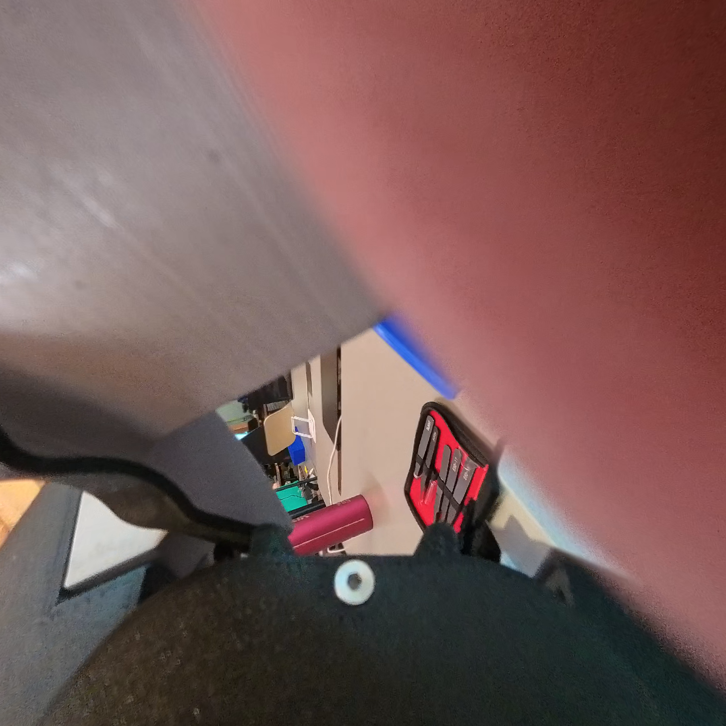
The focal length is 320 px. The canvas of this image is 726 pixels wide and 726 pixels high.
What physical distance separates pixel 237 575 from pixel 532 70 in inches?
3.01

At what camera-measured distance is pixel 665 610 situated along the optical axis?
5.3 centimetres

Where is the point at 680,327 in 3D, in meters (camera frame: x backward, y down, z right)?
(-0.041, -0.005, 0.040)

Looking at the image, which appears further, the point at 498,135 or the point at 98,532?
the point at 98,532

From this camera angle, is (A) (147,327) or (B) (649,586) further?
(B) (649,586)

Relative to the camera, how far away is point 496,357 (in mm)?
61

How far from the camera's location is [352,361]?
19.78 inches

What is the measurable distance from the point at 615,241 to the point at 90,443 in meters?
0.07

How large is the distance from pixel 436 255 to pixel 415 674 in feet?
0.20

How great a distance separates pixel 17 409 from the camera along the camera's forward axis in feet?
0.10

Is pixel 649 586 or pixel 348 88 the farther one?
pixel 649 586

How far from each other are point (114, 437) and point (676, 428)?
7.2 cm

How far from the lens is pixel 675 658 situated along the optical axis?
0.05 meters

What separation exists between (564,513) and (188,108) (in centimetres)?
9.7

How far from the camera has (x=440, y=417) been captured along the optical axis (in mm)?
306

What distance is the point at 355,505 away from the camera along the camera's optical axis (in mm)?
559

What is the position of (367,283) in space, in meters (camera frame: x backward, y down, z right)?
(-0.063, -0.016, 0.001)

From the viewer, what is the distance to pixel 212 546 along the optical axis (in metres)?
0.07

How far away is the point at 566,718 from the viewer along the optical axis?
3.9 centimetres

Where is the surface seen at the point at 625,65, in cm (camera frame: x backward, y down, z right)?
(-3.4, -3.1, 2.8)

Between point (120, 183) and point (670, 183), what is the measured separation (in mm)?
60
